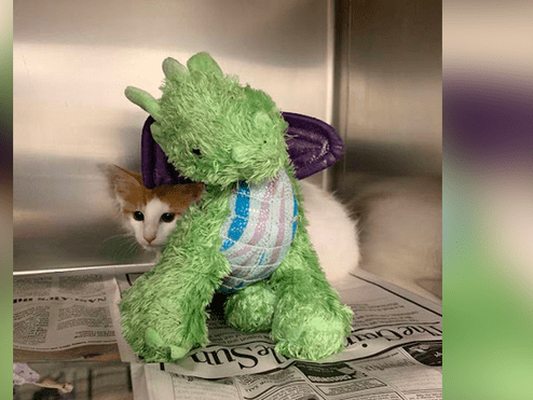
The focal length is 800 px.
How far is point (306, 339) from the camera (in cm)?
59.9
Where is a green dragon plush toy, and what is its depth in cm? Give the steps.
Location: (230, 225)
Edges: (200, 53), (249, 331)
Apparent size = sqrt((249 - 200)^2 + (331 - 53)^2) = 282 px
Actual size ≈ 21.3 cm
Distance = focal length * actual size / apparent size = 800 * 21.3 / 282 = 60.4 cm
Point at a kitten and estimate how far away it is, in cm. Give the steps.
Location: (179, 197)
Edges: (110, 195), (356, 238)
Apparent size = sqrt((356 - 110)^2 + (238 - 195)^2) = 250 px
Actual size ≈ 27.0 cm
Distance = focal length * actual size / apparent size = 800 * 27.0 / 250 = 86.4 cm
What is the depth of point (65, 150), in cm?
88.3
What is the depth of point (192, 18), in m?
0.899
